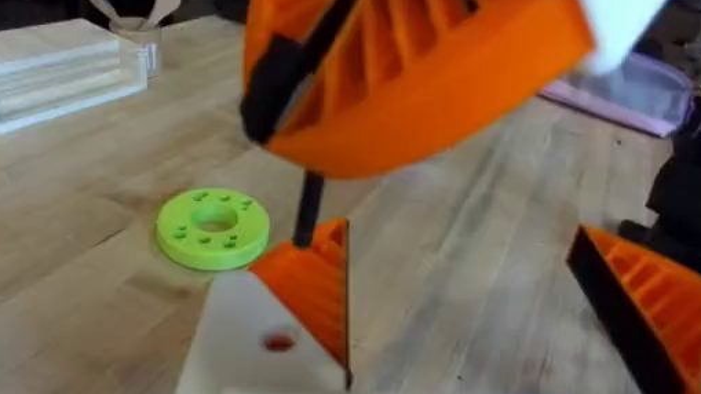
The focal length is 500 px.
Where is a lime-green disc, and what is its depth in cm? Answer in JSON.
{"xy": [212, 221], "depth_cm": 42.3}
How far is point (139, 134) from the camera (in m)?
0.526
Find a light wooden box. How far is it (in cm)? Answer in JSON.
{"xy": [13, 79], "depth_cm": 48.9}
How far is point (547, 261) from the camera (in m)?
0.475
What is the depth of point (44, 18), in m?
2.867
